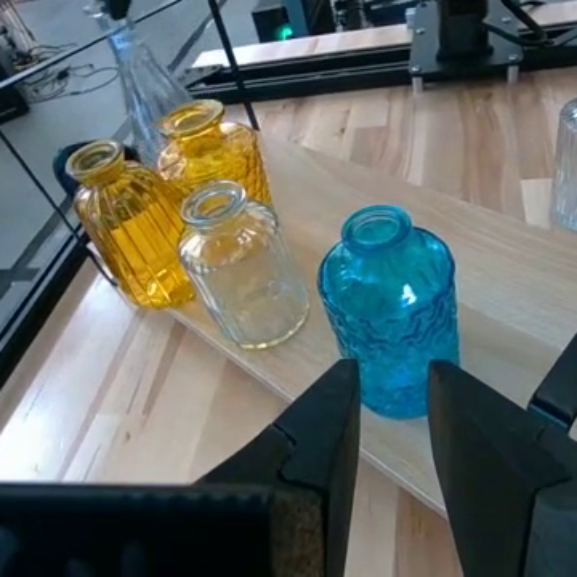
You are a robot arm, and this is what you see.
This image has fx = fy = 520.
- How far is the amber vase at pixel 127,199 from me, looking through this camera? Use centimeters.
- The amber vase at pixel 127,199 sits about 32.1 cm away.
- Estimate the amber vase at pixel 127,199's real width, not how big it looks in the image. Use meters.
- The amber vase at pixel 127,199: about 0.062 m.
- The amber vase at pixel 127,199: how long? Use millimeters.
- Probably 118 mm.
